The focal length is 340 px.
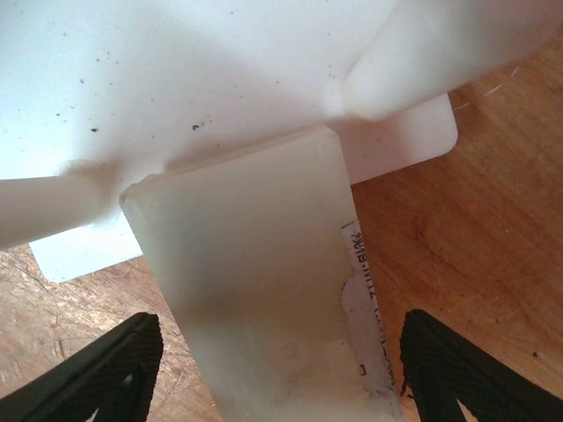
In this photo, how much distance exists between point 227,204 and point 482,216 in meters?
0.081

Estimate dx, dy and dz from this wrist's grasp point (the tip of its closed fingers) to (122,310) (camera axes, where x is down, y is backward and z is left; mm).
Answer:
(1, -18, 53)

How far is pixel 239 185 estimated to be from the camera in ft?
0.235

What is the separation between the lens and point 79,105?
9.0cm

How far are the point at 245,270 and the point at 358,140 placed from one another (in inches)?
1.72

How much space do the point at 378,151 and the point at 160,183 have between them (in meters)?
0.054

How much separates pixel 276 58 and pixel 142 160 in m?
0.044

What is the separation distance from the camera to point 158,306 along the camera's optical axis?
0.113 m

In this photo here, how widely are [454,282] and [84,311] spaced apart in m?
0.123

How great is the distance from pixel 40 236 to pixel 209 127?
0.151 feet

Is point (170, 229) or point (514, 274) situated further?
point (514, 274)

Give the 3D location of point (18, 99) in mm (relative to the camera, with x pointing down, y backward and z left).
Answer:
(-29, -91, 70)

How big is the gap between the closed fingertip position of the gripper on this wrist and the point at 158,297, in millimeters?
44

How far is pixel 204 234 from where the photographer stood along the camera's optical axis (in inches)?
2.90

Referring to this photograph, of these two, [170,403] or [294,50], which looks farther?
[170,403]

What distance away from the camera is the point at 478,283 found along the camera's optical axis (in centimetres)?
10.8

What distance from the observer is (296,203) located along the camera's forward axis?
73 mm

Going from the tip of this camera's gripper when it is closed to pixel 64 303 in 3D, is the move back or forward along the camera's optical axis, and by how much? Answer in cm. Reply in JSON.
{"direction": "forward", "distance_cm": 1.9}

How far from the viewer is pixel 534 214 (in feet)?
0.342

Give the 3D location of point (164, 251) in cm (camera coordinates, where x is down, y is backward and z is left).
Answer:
(0.9, -7.4, 2.5)

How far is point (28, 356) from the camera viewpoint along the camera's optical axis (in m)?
0.118

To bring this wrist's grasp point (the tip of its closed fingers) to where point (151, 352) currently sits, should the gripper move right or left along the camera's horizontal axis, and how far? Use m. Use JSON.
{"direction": "left", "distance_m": 0.031}

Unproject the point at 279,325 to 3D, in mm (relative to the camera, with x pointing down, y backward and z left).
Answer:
(28, -81, 0)

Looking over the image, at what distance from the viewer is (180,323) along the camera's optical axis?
80mm
